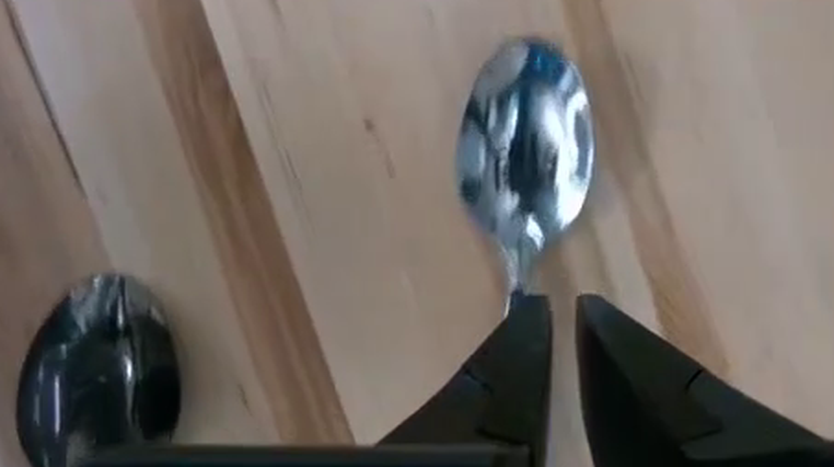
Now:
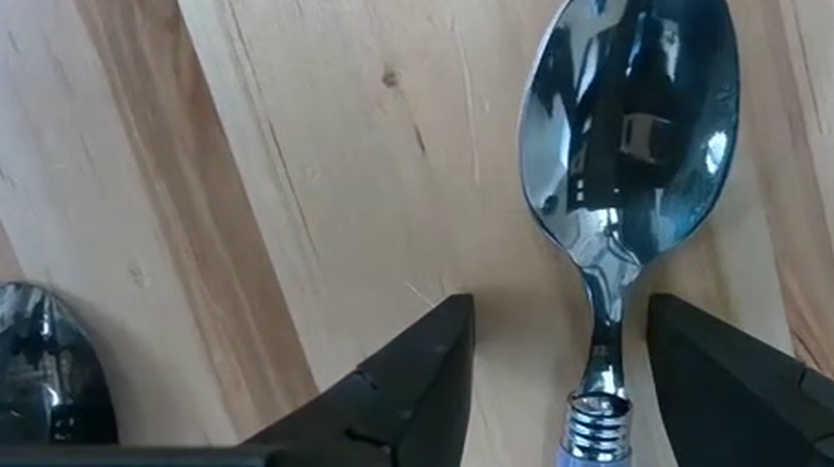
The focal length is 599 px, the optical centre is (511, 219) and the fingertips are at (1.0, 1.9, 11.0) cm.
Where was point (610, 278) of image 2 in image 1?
[521, 249]
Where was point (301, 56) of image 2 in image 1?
[309, 112]
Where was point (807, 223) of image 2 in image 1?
[653, 213]
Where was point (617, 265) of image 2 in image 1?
[525, 243]
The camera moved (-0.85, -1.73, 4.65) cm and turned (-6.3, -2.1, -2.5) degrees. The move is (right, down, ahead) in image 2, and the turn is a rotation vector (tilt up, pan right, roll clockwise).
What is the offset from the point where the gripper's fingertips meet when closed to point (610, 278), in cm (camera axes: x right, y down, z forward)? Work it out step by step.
In image 1: (521, 249)
Lens distortion: small
With the camera's turn undone = (521, 249) rotated by (6.3, 2.1, 2.5) degrees = (543, 184)
Disparity in y = 184 − 278 = -94 px
Pixels from centre = 184 − 219 = -35 px
Depth = (focal length × move down − pixels from centre × move ahead) ÷ disparity = (599 × (-1.73) − (-35) × 4.65) ÷ (-94) = (-1036.27 − (-162.75)) ÷ (-94) = -873.52 ÷ (-94) = 9.3 cm
Right of the camera = (x − centre x) × depth ÷ focal length = (610 − 511) × 9.3 ÷ 599 = 1.5 cm
Down from the camera = (y − centre y) × depth ÷ focal length = (278 − 219) × 9.3 ÷ 599 = 0.9 cm
From the fingertips = (right, down, depth) − fingertips = (1.5, 0.9, 9.3) − (1.0, 1.9, 11.0) = (0.5, -1.0, -1.7) cm
Would the fingertips close on that exact spot? maybe
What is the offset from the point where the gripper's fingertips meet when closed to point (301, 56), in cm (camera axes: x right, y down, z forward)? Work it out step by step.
In image 1: (309, 112)
Lens distortion: small
With the camera's turn undone = (309, 112) rotated by (6.3, 2.1, 2.5) degrees = (334, 36)
Disparity in x = 334 − 301 = 33 px
Pixels from centre = 334 − 511 = -177 px
Depth = (focal length × move right − pixels from centre × move ahead) ÷ disparity = (599 × (-0.85) − (-177) × 4.65) ÷ 33 = (-509.15 − (-823.05)) ÷ 33 = 313.9 ÷ 33 = 9.5 cm
Right of the camera = (x − centre x) × depth ÷ focal length = (301 − 511) × 9.5 ÷ 599 = -3.3 cm
Down from the camera = (y − centre y) × depth ÷ focal length = (56 − 219) × 9.5 ÷ 599 = -2.6 cm
From the fingertips = (right, down, depth) − fingertips = (-3.3, -2.6, 9.5) − (1.0, 1.9, 11.0) = (-4.3, -4.5, -1.5) cm
Would the fingertips close on that exact spot? no
